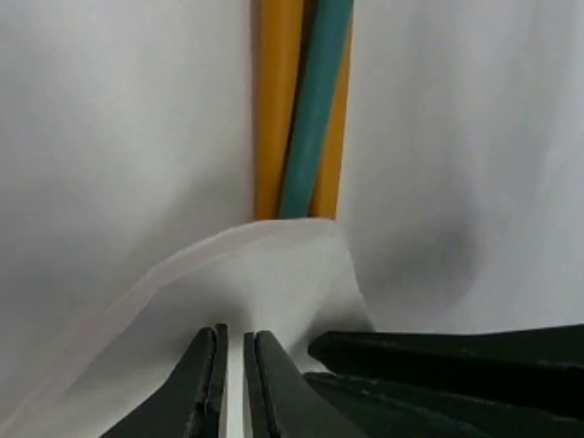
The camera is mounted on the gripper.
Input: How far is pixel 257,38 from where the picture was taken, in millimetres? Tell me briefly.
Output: Maybe 138 mm.
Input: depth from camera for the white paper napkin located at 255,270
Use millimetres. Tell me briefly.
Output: 151 mm or so.
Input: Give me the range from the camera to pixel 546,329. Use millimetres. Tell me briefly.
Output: 161 mm, roughly.
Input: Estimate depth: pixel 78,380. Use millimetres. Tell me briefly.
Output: 137 mm from the camera.
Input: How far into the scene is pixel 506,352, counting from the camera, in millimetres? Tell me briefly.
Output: Estimated at 159 mm.
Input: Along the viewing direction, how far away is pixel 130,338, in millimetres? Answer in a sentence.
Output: The camera is 141 mm from pixel 130,338.
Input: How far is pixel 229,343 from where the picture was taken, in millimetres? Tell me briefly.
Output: Depth: 157 mm.
